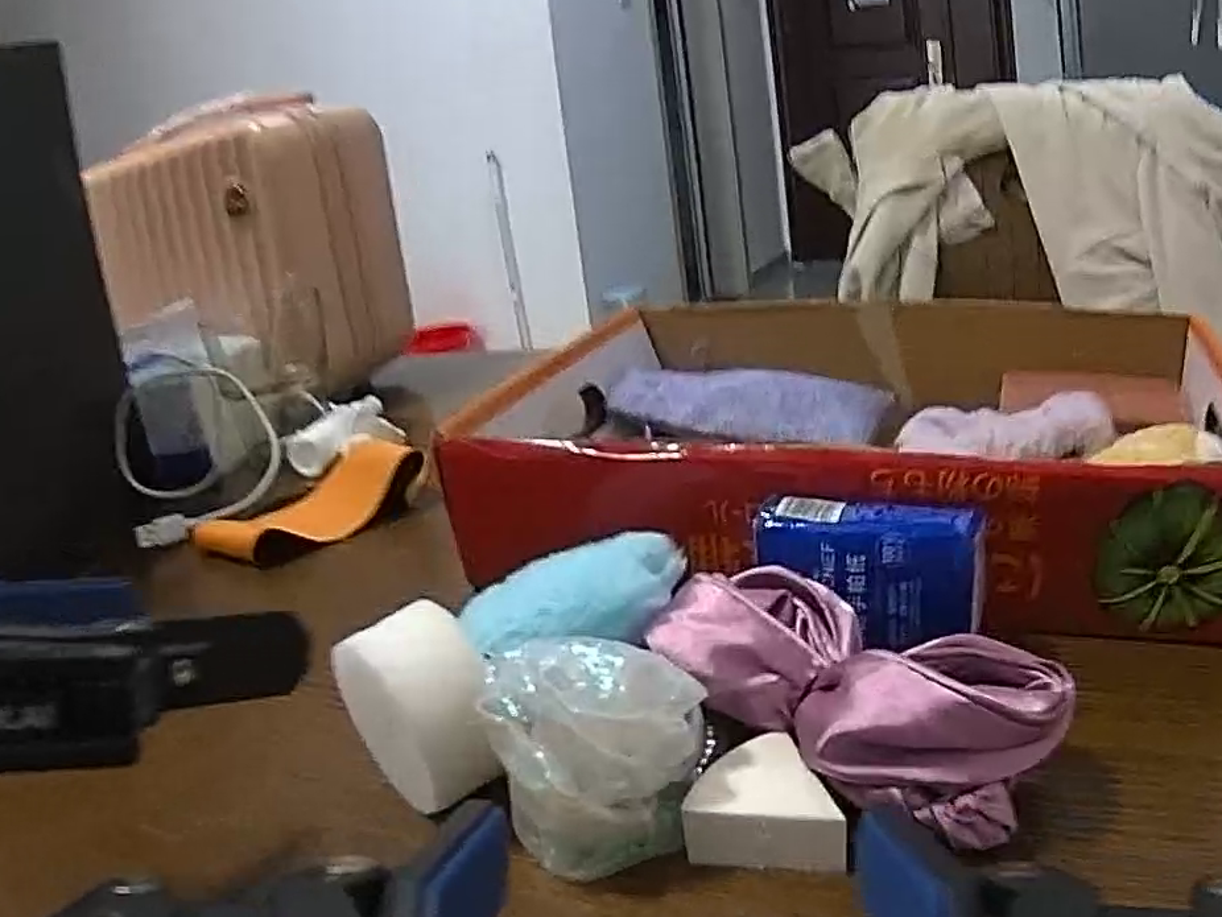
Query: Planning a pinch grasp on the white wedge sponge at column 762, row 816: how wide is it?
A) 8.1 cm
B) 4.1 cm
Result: B) 4.1 cm
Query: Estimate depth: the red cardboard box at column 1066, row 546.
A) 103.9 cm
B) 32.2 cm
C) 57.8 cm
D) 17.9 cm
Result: B) 32.2 cm
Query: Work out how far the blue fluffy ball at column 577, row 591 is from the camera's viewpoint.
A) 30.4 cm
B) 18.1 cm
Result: A) 30.4 cm
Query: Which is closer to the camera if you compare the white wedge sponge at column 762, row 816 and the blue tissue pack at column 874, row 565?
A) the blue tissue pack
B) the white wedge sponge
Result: B) the white wedge sponge
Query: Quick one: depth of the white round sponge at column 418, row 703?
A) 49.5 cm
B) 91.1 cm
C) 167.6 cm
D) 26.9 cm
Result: D) 26.9 cm
